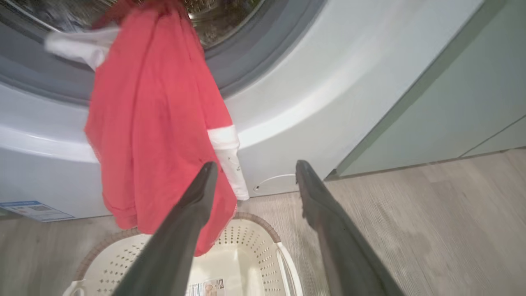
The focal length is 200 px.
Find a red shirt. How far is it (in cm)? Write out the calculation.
Location: (152, 123)
Opposite edges: (94, 153), (224, 103)
Size in pixels = √((224 - 94)² + (153 - 103)²) = 139 px
Real size ≈ 14.3 cm
Depth = focal length · real size / size in pixels = 200 · 14.3 / 139 = 20.6 cm
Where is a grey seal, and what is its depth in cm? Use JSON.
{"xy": [254, 54], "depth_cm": 18.4}
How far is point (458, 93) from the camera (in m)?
0.277
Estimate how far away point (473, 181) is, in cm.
63.6
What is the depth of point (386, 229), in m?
0.502
